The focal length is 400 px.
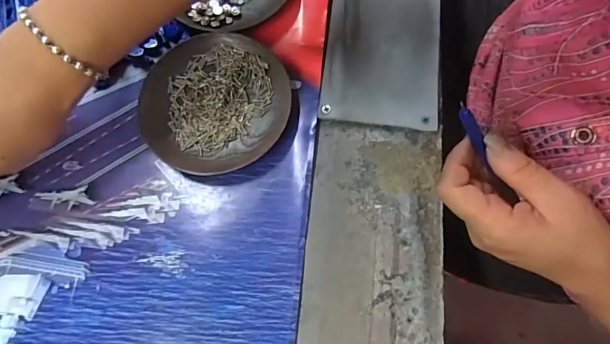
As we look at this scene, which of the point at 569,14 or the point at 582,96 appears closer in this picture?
the point at 569,14

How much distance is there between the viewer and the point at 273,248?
0.955 feet

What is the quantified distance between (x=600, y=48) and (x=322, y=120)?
0.615 feet

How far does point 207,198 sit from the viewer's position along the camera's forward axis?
30.4 centimetres

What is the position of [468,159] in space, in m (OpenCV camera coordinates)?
(0.105, -0.008, 0.250)

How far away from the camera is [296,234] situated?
0.960 ft

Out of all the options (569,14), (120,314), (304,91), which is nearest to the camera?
(569,14)

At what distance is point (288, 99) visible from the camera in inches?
12.38

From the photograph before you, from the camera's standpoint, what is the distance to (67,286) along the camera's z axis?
29.1cm

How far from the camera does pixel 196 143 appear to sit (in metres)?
0.307

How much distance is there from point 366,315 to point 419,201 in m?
0.091

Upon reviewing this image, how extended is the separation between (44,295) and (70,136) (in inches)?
4.68

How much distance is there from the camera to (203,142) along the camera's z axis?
30.7cm

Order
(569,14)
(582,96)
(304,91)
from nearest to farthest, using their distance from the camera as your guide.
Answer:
(569,14)
(582,96)
(304,91)

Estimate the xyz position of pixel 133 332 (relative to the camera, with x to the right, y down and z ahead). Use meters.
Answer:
(-0.116, 0.108, 0.280)

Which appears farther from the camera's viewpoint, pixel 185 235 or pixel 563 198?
pixel 185 235

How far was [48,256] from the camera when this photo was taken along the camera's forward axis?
0.979 ft

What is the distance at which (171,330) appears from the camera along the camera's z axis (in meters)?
0.279

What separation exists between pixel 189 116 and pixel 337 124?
117 millimetres

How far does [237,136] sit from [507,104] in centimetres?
25.2

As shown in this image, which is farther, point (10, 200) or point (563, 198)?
point (10, 200)

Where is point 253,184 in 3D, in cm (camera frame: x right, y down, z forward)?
(-3.9, 0.9, 30.5)

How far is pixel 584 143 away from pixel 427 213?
0.118 meters
